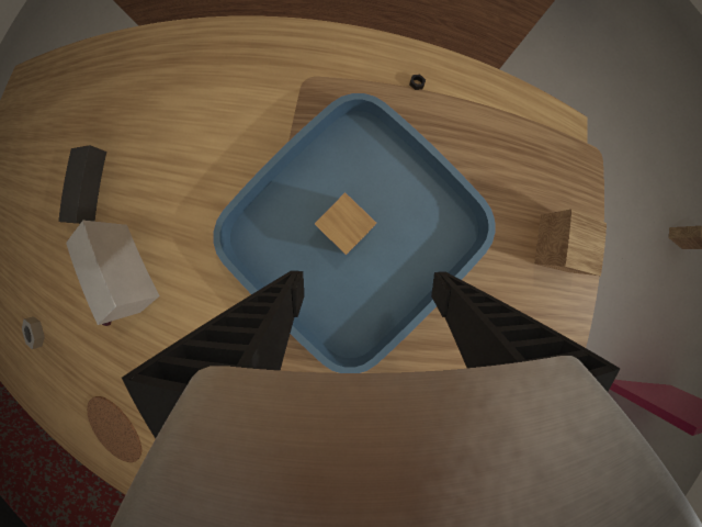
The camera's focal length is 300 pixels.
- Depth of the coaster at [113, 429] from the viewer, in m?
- 0.240 m.
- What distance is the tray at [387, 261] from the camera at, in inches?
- 9.0 in.
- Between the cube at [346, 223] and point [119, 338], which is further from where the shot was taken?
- Point [119, 338].
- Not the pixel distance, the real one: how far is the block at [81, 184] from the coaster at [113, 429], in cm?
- 28.9 cm.
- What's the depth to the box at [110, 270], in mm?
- 185 mm.
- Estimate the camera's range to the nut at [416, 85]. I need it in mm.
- 219 mm.
